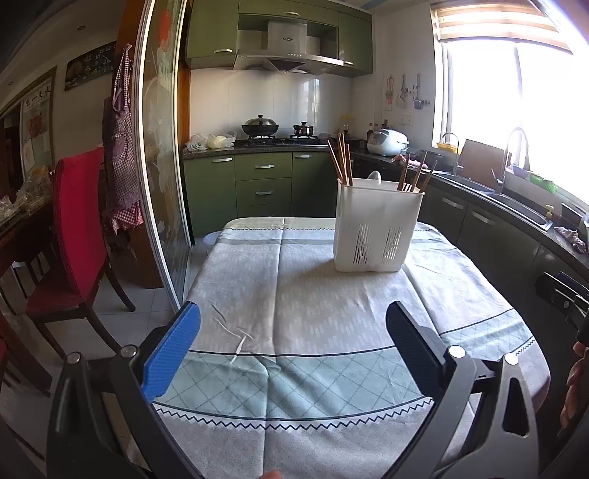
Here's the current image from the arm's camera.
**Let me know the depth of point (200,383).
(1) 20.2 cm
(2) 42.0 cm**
(1) 20.2 cm

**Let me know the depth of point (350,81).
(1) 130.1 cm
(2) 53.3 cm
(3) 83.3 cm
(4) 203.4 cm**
(4) 203.4 cm

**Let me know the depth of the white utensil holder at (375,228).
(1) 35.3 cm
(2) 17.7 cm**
(1) 35.3 cm

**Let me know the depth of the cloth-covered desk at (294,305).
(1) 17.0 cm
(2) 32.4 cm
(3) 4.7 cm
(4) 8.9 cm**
(2) 32.4 cm

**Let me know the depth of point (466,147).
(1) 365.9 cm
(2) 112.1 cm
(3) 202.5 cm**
(2) 112.1 cm

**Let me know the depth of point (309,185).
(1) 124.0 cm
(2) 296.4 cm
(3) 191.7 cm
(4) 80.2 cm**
(3) 191.7 cm

